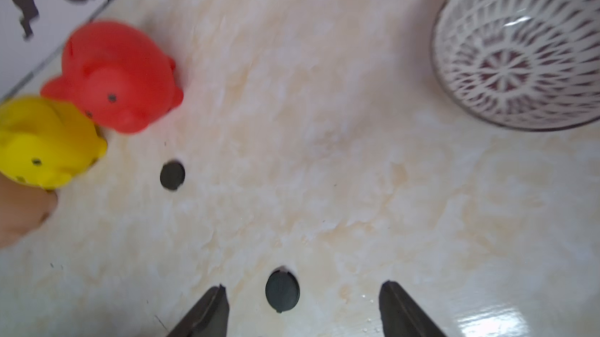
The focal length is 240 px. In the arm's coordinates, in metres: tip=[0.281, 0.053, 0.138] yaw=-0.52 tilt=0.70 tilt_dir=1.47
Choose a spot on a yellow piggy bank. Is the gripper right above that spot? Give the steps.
Yellow piggy bank: at (45, 143)
Spot straight below the gripper: (355, 244)
Offset right in the picture ~ -0.357 m
Offset up in the picture ~ 0.100 m
Picture right, in the arm's axes = (cos(yaw), sin(yaw)) = (cos(-0.52), sin(-0.52)) = (0.868, -0.497)
Picture up, in the arm's axes = (-sin(yaw), cos(yaw)) = (0.497, 0.868)
Move = offset right * picture right + offset up * picture up = -0.357 * (0.868, -0.497) + 0.100 * (0.497, 0.868) = (-0.260, 0.264) m
New position = tip + move = (0.281, 0.053) + (-0.260, 0.264) = (0.021, 0.317) m
Length of the move = sqrt((-0.260)**2 + 0.264**2) = 0.371 m
Lined up (within 0.02 m)? 0.371 >= 0.02, so no
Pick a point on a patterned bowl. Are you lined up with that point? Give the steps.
Patterned bowl: at (545, 37)
Spot straight below the gripper: (355, 244)
Offset right in the picture ~ 0.150 m
Offset up in the picture ~ 0.150 m
Picture right, in the arm's axes = (cos(yaw), sin(yaw)) = (cos(-0.52), sin(-0.52)) = (0.868, -0.497)
Picture up, in the arm's axes = (-sin(yaw), cos(yaw)) = (0.497, 0.868)
Move = offset right * picture right + offset up * picture up = 0.150 * (0.868, -0.497) + 0.150 * (0.497, 0.868) = (0.205, 0.056) m
New position = tip + move = (0.281, 0.053) + (0.205, 0.056) = (0.486, 0.109) m
Length of the move = sqrt(0.205**2 + 0.056**2) = 0.213 m
Lined up (within 0.02 m)? 0.213 >= 0.02, so no
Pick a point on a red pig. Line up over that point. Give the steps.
Red pig: at (117, 81)
Spot straight below the gripper: (355, 244)
Offset right in the picture ~ -0.224 m
Offset up in the picture ~ 0.150 m
Picture right, in the arm's axes = (cos(yaw), sin(yaw)) = (cos(-0.52), sin(-0.52)) = (0.868, -0.497)
Picture up, in the arm's axes = (-sin(yaw), cos(yaw)) = (0.497, 0.868)
Move = offset right * picture right + offset up * picture up = -0.224 * (0.868, -0.497) + 0.150 * (0.497, 0.868) = (-0.120, 0.242) m
New position = tip + move = (0.281, 0.053) + (-0.120, 0.242) = (0.161, 0.295) m
Length of the move = sqrt((-0.120)**2 + 0.242**2) = 0.270 m
Already lined up (within 0.02 m)? 0.270 >= 0.02, so no
